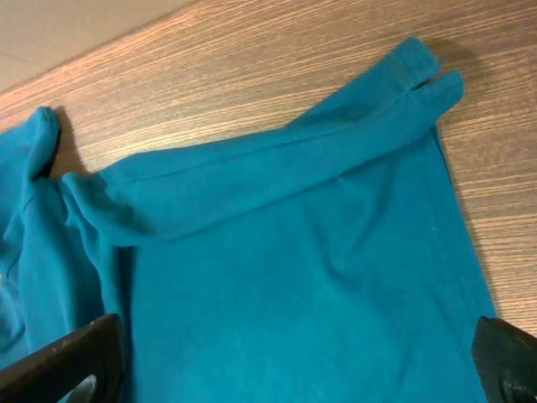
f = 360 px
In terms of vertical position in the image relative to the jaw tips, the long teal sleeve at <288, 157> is further up.
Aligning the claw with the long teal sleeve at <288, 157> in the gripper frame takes 18 mm left and 22 mm down.
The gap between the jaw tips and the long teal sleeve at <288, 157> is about 222 mm.
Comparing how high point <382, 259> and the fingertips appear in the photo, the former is higher.
